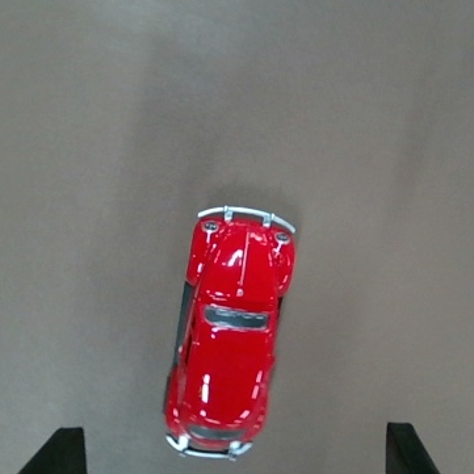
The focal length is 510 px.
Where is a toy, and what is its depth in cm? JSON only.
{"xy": [229, 339], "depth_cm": 20.8}
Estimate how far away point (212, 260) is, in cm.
20.9
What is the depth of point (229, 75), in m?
0.22
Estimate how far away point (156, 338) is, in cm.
23.6
